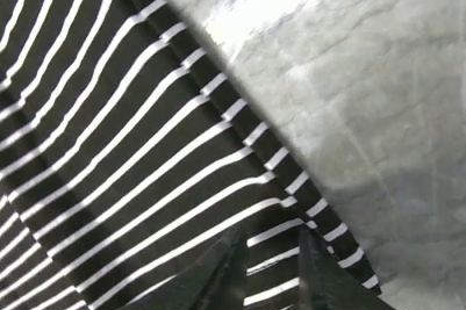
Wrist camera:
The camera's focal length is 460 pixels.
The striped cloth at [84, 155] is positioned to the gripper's left.
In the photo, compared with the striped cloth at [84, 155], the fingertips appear lower.
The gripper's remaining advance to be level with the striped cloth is 0.05 meters.
